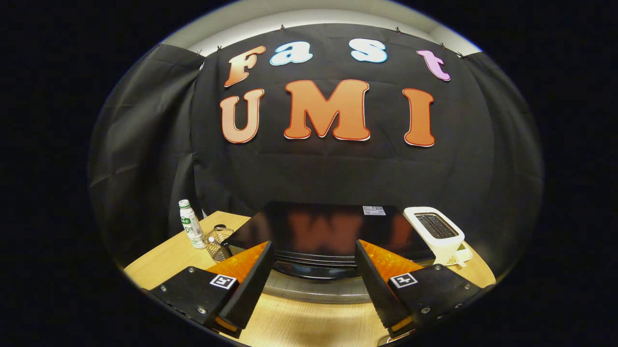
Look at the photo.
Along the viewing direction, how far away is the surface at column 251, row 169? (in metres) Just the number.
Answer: 0.688
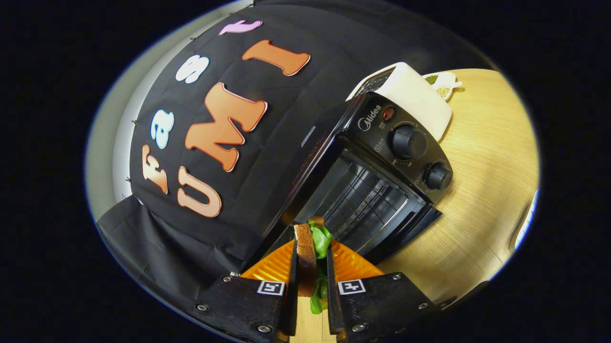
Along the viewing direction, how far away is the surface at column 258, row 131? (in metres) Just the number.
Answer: 0.534
